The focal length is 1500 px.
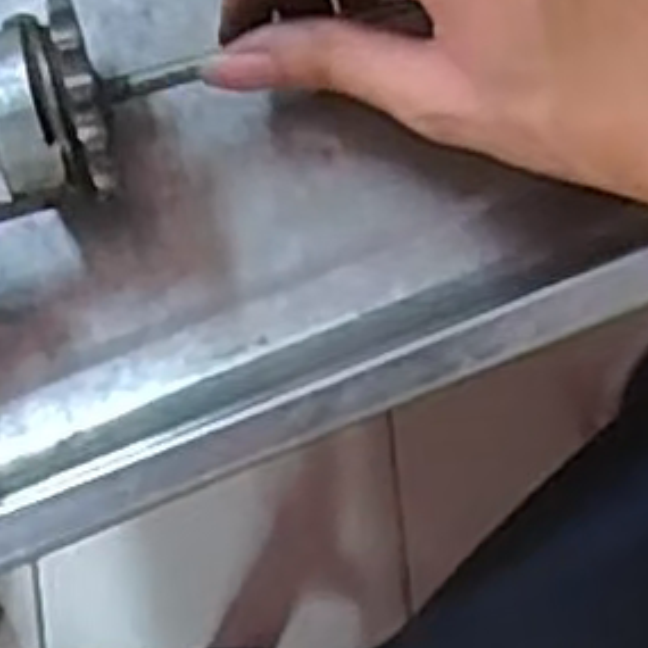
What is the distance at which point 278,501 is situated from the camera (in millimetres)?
834

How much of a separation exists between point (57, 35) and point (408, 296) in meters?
0.118

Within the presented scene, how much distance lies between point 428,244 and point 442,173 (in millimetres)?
21

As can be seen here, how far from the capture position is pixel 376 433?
848 mm

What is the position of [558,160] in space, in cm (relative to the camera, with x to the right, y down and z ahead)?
(5.6, -3.9, 35.4)

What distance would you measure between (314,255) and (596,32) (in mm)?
110

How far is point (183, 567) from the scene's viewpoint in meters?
0.824

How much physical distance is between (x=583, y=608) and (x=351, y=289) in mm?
113

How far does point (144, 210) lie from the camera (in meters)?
0.420

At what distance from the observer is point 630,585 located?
42.4cm

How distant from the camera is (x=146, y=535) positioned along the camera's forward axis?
82.2 cm

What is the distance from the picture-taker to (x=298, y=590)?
2.723 ft

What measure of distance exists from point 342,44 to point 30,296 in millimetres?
113

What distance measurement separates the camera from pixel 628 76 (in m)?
0.343

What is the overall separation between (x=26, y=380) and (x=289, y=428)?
84 millimetres

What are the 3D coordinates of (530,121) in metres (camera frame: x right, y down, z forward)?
(0.049, -0.048, 0.351)

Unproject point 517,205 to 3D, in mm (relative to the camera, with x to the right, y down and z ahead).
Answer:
(55, -33, 419)

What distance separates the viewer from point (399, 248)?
1.365ft
